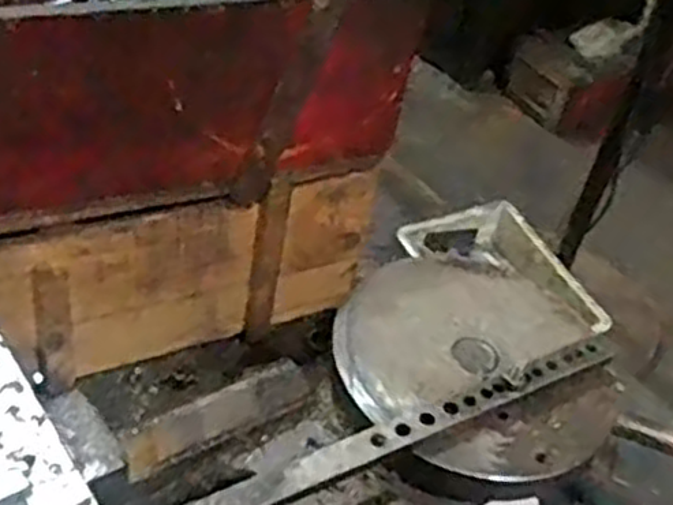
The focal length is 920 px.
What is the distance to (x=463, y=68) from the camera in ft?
9.139

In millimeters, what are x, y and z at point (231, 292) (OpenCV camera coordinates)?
(-85, 33, 748)

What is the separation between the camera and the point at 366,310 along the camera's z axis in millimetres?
650

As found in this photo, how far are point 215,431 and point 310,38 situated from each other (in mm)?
263

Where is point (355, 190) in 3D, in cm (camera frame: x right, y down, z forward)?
(1.5, -5.0, 74.9)

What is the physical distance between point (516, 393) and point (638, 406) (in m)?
1.342

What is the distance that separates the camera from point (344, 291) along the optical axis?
824 mm

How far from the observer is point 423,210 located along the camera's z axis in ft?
3.221

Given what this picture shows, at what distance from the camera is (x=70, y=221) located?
62.5 cm

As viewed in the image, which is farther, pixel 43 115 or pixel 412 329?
pixel 412 329

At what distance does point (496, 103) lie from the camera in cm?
259.4

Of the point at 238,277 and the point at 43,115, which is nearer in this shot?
the point at 43,115

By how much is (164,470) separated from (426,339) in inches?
7.66

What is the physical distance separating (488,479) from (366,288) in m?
0.169

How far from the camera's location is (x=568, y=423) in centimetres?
59.7

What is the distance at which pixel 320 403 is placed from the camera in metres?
0.622

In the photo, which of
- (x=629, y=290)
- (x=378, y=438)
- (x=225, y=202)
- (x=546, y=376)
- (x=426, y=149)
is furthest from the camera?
(x=426, y=149)

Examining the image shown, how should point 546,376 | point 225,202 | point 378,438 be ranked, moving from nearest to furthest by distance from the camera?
point 378,438, point 546,376, point 225,202

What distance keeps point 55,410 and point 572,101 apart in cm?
226.2

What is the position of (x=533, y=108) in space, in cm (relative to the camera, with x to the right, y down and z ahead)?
(55.1, -40.4, 261.5)

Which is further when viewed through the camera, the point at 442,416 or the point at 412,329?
the point at 412,329

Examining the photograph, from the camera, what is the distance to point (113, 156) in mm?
606

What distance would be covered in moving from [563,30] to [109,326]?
217.1 cm
